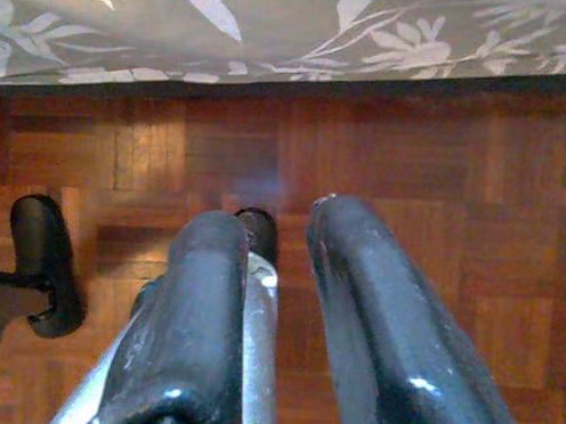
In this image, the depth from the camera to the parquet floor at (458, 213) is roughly 0.657 metres.
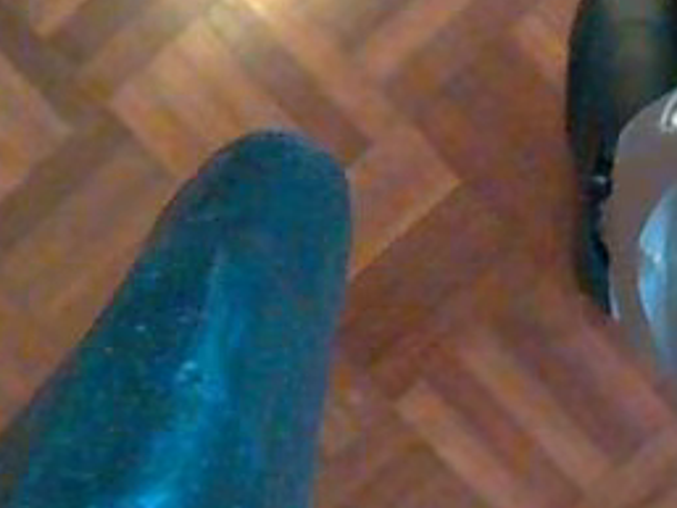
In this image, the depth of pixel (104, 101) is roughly 0.675 metres.
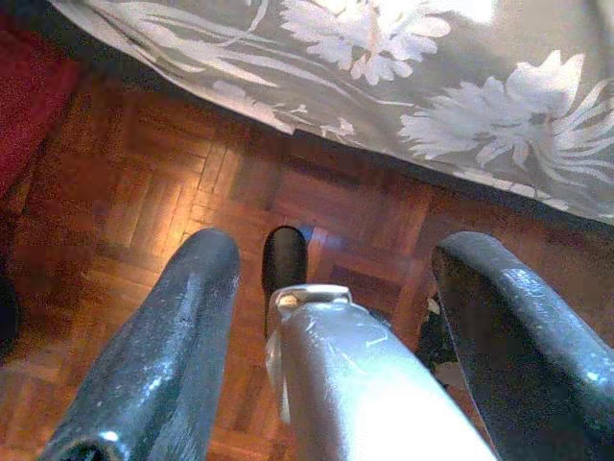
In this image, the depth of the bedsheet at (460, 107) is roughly 0.303 metres.
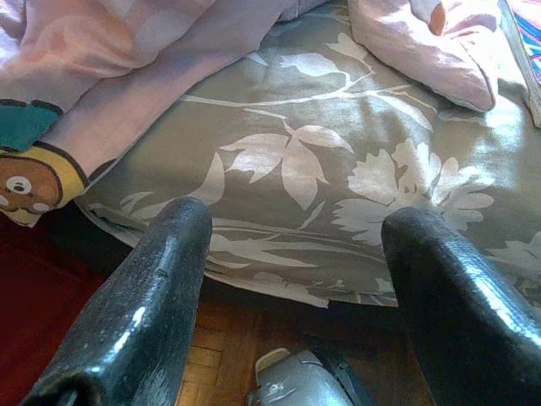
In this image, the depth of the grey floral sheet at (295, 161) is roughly 0.244 metres.
